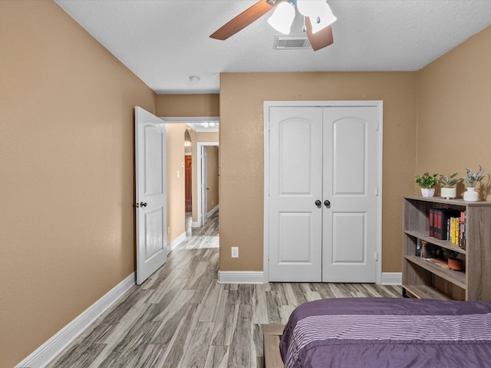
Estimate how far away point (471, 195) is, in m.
2.033
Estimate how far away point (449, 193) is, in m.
2.279
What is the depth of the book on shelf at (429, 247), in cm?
256.1
